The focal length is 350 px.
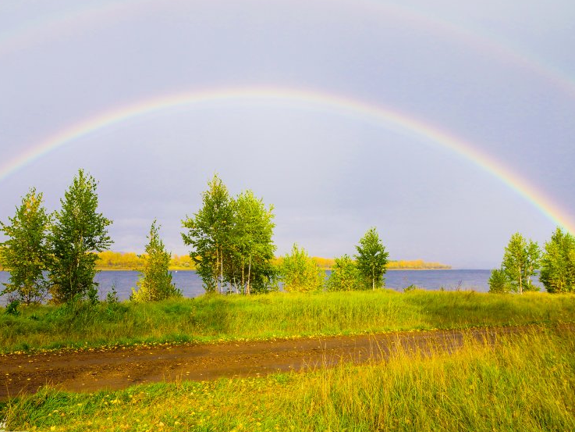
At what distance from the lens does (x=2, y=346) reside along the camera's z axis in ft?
38.4

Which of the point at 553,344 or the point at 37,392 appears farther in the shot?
the point at 553,344

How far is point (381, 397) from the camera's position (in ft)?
21.5

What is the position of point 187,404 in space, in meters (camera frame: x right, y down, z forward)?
(-1.97, 3.69, 6.70)

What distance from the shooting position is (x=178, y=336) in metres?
13.8

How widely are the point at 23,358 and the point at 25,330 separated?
11.2 feet

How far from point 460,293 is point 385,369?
66.7 ft

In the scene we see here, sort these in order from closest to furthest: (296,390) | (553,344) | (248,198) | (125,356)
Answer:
(296,390) → (553,344) → (125,356) → (248,198)

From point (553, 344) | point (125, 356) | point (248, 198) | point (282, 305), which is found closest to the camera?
point (553, 344)

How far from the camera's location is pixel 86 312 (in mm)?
15084

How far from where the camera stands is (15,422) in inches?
226

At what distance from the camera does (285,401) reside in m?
6.52

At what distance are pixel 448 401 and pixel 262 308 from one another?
1303cm

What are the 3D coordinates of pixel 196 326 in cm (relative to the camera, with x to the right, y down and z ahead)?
(-428, 519, 1594)

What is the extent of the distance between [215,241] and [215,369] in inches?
973

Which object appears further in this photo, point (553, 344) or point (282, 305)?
point (282, 305)

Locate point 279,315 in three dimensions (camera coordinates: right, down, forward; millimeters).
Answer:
(-449, 5200, 18007)

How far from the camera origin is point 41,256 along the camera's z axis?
25.5 m

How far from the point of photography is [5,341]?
12128mm

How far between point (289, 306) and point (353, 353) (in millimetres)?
7280

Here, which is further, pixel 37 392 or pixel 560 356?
pixel 560 356

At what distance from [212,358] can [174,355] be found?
1414 mm

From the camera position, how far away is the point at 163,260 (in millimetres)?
37344
